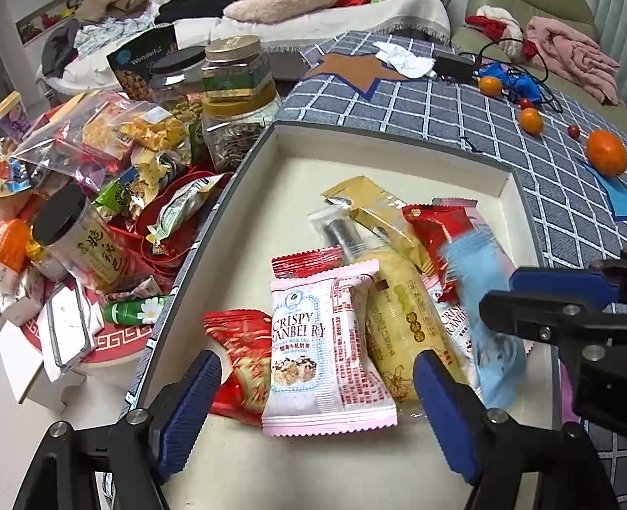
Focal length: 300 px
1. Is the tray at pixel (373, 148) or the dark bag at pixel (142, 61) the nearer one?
the tray
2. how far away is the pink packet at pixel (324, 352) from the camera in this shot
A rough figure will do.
0.11 m
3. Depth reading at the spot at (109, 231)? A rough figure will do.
0.36 m
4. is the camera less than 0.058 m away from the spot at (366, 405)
nope
